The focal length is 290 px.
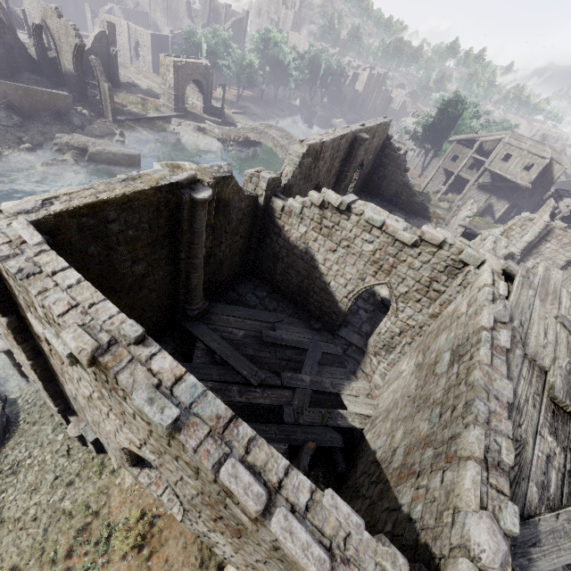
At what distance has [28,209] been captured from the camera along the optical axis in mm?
5777

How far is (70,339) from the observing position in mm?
4199

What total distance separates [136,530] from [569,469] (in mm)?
10580

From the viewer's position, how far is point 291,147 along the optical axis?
14.2 m

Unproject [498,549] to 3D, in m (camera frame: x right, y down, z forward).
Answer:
(2.77, 3.44, 3.72)

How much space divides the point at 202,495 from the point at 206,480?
1.47 m

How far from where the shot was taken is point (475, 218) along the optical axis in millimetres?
35719

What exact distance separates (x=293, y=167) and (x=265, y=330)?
27.1 feet

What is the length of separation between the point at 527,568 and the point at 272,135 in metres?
41.5

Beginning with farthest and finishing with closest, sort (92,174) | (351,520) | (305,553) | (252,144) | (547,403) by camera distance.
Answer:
(252,144), (92,174), (547,403), (351,520), (305,553)

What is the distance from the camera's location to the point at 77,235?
6.67 metres

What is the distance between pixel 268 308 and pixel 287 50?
214 ft

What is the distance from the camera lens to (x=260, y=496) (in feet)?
11.4

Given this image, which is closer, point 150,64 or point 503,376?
point 503,376

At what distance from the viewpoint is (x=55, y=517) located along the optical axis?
8336 millimetres

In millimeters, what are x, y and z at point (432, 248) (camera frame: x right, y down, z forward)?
(5277, -1331, 10266)

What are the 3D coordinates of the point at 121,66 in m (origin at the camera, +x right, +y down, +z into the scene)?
(-28.94, -38.72, 50.47)

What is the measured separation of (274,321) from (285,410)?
14.6 feet

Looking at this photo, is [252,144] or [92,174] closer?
[92,174]

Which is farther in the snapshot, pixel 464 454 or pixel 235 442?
pixel 464 454

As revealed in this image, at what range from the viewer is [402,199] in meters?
28.4

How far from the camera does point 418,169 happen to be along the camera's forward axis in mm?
56875

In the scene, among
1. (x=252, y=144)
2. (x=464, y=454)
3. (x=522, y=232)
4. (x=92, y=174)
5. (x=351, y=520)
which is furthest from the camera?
(x=252, y=144)
